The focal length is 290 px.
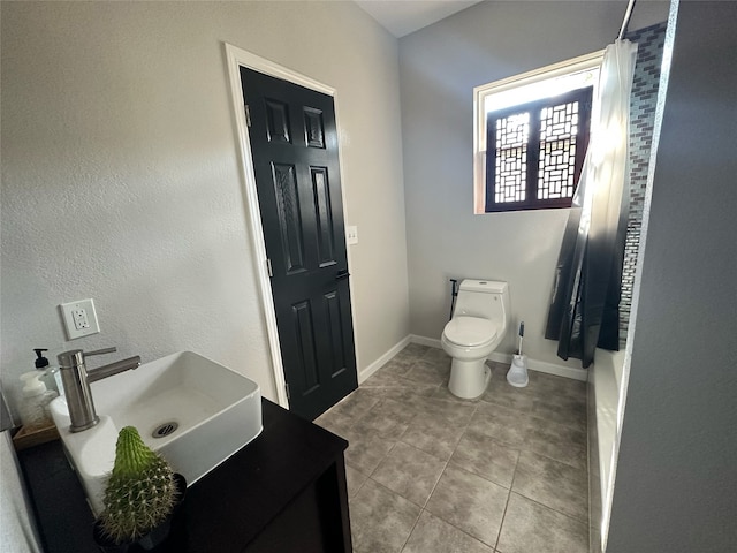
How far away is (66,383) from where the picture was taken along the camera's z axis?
2.12 ft

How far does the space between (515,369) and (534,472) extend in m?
0.82

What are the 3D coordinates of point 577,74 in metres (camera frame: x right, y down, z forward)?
(1.33, -1.29, 1.88)

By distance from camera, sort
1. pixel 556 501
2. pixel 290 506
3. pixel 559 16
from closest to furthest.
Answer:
pixel 290 506, pixel 556 501, pixel 559 16

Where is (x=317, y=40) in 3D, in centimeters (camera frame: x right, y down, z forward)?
(-30, -139, 174)

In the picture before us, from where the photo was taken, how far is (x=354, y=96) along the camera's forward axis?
2.02 metres

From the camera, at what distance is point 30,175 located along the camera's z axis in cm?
90

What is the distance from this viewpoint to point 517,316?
2.30 m

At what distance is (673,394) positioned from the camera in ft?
2.22

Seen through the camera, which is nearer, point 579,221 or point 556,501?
point 556,501

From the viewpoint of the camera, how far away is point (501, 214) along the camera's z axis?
2.20m

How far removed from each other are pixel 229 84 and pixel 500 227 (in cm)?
192

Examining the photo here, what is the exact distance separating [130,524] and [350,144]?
6.70 feet

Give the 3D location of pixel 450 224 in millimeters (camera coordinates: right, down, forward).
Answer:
(680, -433, 2436)

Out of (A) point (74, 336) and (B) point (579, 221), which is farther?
(B) point (579, 221)

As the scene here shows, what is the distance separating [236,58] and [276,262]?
974 millimetres

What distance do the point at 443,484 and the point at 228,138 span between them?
193 cm

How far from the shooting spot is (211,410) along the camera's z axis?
3.01 feet

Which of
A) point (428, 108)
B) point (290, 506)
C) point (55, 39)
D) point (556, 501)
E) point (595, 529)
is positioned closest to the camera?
point (290, 506)

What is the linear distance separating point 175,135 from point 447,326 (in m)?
1.88

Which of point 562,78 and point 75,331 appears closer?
point 75,331

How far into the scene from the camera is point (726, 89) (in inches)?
21.4

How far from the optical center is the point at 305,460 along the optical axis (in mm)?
707
